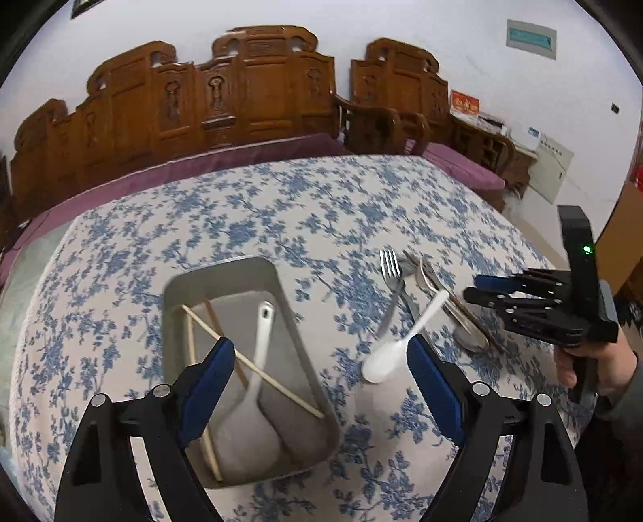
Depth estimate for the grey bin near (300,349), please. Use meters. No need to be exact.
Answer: 0.24 meters
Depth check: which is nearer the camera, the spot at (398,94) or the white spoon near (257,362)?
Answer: The white spoon near (257,362)
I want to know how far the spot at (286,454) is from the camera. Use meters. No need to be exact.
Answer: 0.16 meters
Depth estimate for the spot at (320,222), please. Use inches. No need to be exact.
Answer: 16 inches
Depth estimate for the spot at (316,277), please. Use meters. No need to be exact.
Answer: 0.32 meters
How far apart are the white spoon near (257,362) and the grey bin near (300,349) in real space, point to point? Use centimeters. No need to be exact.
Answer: 4 centimeters
